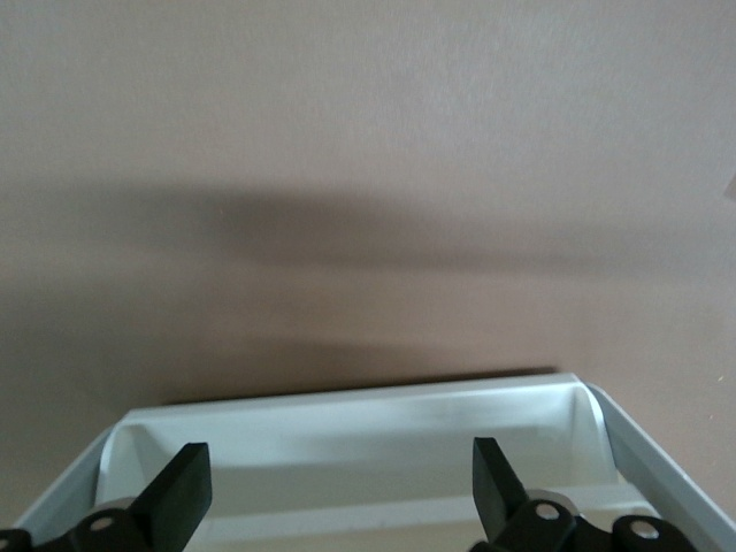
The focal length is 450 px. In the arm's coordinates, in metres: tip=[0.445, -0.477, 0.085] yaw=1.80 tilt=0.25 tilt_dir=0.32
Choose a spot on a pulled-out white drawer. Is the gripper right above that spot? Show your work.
Pulled-out white drawer: at (346, 420)
Spot straight below the gripper: (349, 339)
Error right in the picture: about -0.002 m
Error up in the picture: about -0.034 m
Picture right, in the arm's axes = (cos(yaw), sin(yaw)) = (cos(1.80), sin(1.80)) = (-0.227, 0.974)
Picture up, in the arm's axes = (-sin(yaw), cos(yaw)) = (-0.974, -0.227)
Move = error right * picture right + error up * picture up = -0.002 * (-0.227, 0.974) + (-0.034) * (-0.974, -0.227) = (0.034, 0.006) m
Target = tip + move = (0.445, -0.477) + (0.034, 0.006) = (0.479, -0.471) m
Distance to move = sqrt(0.034^2 + 0.006^2) = 0.035 m
Lined up (within 0.02 m)? 0.035 >= 0.02, so no
